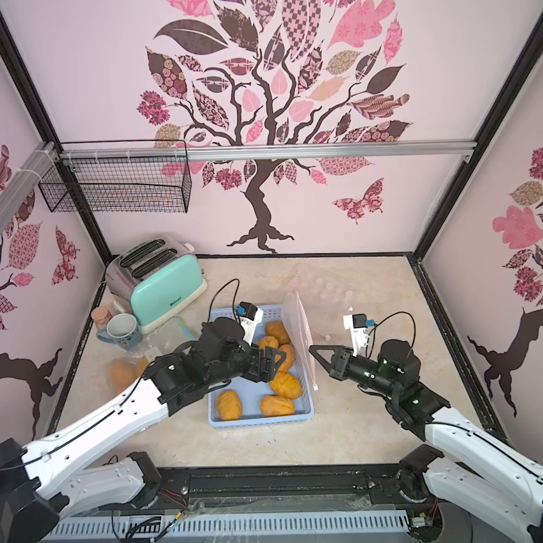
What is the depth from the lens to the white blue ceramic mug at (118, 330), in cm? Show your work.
True size ~ 9.7 cm
Edges: (118, 313), (118, 347)
Size in pixels = 347 - 313 = 34 px
Focal length ~ 330 px
Depth = focal length * true size / size in pixels = 330 * 9.7 / 34 = 94.1 cm
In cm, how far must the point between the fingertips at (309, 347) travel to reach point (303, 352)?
1.8
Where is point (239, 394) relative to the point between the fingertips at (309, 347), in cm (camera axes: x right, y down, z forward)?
-16.6, 15.1, 12.6
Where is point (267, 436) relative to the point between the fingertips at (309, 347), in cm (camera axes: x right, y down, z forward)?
-9.4, 24.1, 7.4
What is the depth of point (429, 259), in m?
1.24
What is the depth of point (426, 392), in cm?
62.1
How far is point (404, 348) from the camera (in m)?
0.62
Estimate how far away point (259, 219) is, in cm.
116.7
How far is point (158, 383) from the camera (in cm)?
49.9
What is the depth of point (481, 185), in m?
0.97
